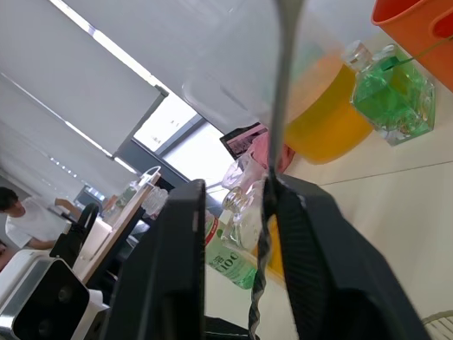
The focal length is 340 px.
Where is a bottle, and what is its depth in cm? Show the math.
Pixel: (393, 95)
Opposite edges: (347, 48), (427, 131)
Size in the image = sqrt((427 - 347)^2 + (131 - 48)^2) = 115 px
True size: about 14.0 cm
Depth = focal length * true size / size in the image = 340 * 14.0 / 115 = 41.4 cm
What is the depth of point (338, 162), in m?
0.526
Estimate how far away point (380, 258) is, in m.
0.065
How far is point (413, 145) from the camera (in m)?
0.410
